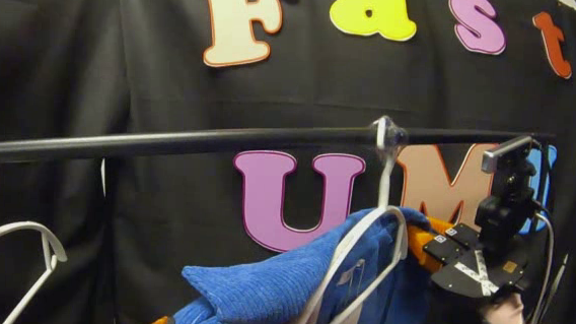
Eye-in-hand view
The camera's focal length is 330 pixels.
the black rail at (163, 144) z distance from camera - 0.208 metres
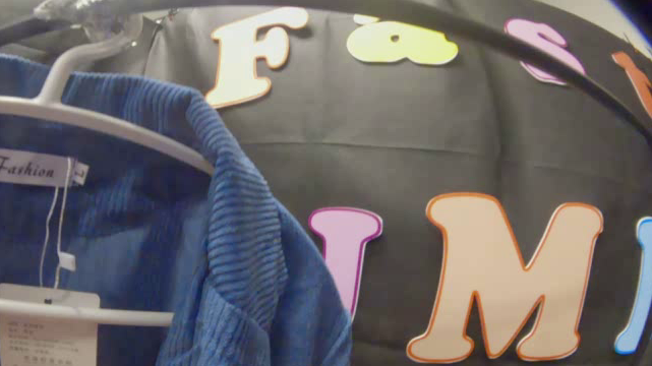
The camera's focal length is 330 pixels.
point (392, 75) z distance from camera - 0.634 metres
